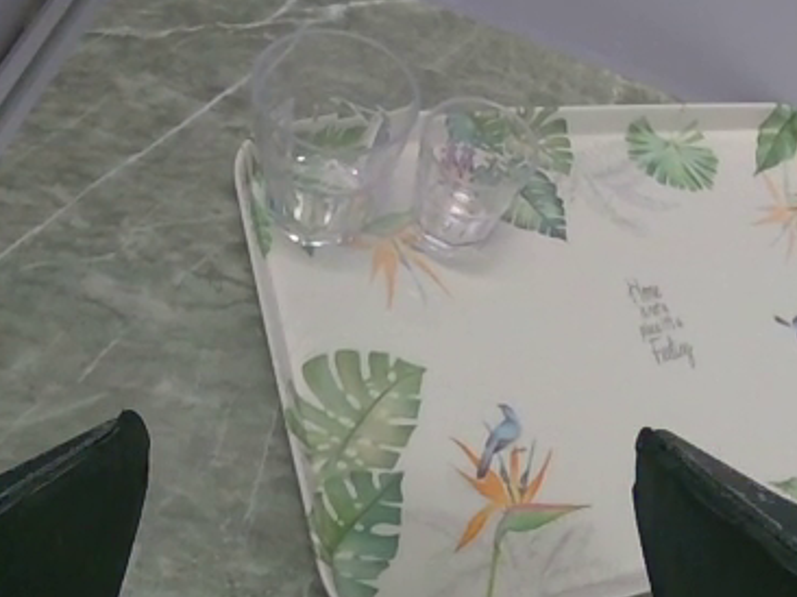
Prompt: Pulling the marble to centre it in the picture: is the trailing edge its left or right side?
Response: left

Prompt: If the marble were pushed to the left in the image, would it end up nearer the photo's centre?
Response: no

